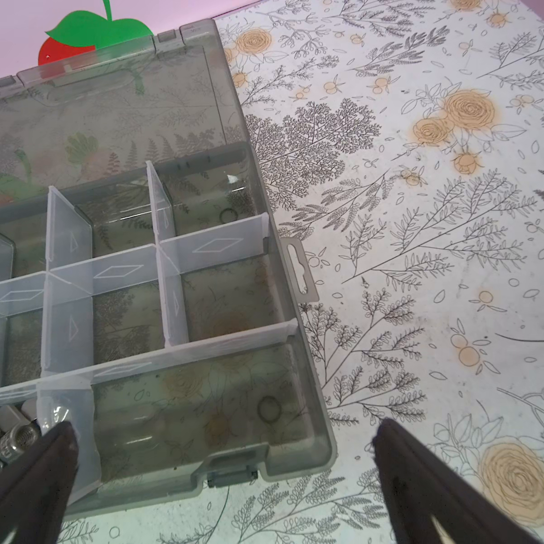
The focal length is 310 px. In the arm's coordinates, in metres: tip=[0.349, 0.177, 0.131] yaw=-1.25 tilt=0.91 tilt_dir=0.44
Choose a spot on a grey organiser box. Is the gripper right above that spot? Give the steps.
Grey organiser box: pixel (85, 280)
Going straight down, the gripper lands at: (251, 426)
Offset right in the picture ~ -0.113 m
Offset up in the picture ~ 0.089 m
Picture right, in the arm's axes = (cos(yaw), sin(yaw)) = (cos(-1.25), sin(-1.25)) = (0.315, -0.949)
Picture up, in the arm's axes = (-sin(yaw), cos(yaw)) = (0.949, 0.315)
Move = offset right * picture right + offset up * picture up = -0.113 * (0.315, -0.949) + 0.089 * (0.949, 0.315) = (0.049, 0.135) m
Goal = tip + move = (0.349, 0.177) + (0.049, 0.135) = (0.398, 0.312) m
Distance to move = sqrt(0.049**2 + 0.135**2) = 0.144 m
Lined up (within 0.02 m)? 0.144 >= 0.02, so no
